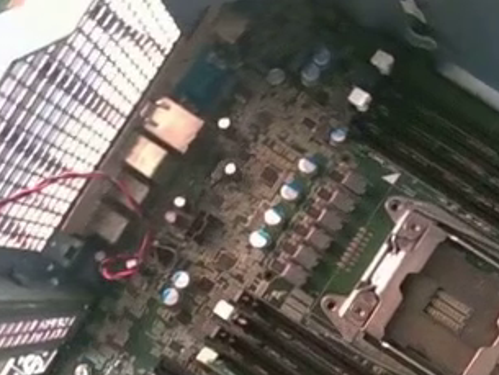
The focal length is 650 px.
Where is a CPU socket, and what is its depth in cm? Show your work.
Position in the image: (454, 303)
Opposite edges: (411, 368), (493, 238)
Size in pixels = √((493 - 411)² + (368 - 238)²) = 154 px
Actual size ≈ 7.1 cm
Distance from the camera = focal length · actual size / size in pixels = 650 · 7.1 / 154 = 30.0 cm
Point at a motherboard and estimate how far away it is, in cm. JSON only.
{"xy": [395, 316], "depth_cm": 30.4}
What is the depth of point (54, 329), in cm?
28.5
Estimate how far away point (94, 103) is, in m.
0.244
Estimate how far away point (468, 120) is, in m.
0.303
